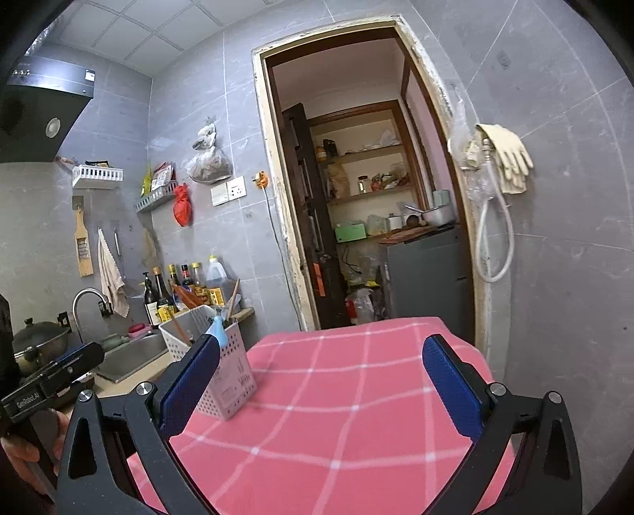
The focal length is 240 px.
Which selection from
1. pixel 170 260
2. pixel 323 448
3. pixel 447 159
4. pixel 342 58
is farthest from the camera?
pixel 342 58

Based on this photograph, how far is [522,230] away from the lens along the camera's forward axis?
592 millimetres

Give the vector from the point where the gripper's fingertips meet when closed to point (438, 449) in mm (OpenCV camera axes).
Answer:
(122, 153, 48)

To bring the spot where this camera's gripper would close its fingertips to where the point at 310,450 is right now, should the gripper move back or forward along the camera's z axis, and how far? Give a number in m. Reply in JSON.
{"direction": "forward", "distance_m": 0.099}

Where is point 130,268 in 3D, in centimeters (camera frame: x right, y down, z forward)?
(-90.7, 0.7, 92.3)

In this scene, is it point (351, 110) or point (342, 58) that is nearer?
point (342, 58)

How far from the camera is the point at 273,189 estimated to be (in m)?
0.914

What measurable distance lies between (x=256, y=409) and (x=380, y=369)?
0.711 feet

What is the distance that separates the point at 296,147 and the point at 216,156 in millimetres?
943

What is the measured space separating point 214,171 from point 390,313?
1.306 meters

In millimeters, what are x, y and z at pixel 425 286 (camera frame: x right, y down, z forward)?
(560, 99, 1195)

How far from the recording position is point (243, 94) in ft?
2.851

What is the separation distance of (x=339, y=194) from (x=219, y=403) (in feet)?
6.656

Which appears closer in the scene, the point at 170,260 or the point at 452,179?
the point at 452,179

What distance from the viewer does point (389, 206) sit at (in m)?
2.122

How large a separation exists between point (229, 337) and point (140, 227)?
1059 millimetres

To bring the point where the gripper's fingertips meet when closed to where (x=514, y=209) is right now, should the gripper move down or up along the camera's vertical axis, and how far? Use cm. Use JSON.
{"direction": "up", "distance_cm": 23.3}

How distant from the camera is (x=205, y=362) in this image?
0.093 m

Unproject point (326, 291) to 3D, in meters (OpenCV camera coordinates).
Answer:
(0.054, 0.171, 1.730)

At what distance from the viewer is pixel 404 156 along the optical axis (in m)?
1.960

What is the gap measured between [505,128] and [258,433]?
3.214 feet

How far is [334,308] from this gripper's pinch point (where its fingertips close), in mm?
1628

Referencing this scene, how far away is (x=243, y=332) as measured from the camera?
1044mm

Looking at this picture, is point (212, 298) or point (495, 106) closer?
point (495, 106)

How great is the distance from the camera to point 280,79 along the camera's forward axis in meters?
1.578

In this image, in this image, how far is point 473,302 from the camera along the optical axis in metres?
0.882

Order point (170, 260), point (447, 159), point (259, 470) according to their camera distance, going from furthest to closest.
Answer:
point (170, 260), point (447, 159), point (259, 470)
